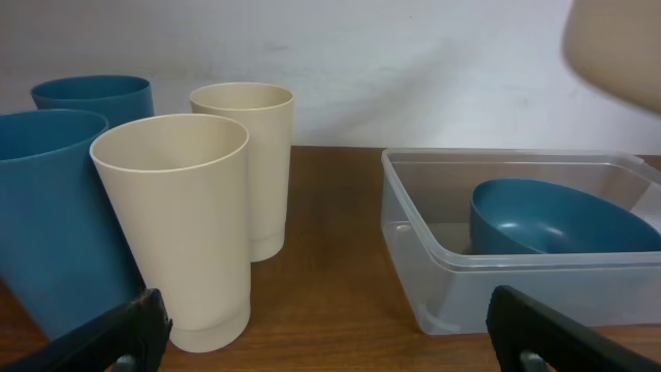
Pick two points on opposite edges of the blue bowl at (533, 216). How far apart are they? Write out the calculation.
Real size: about 17.0 cm
Edge pixels: (471, 216), (636, 216)
Apparent size = 636 - 471 = 165 px
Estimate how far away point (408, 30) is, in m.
0.546
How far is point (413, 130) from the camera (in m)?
0.635
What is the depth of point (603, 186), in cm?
42.3
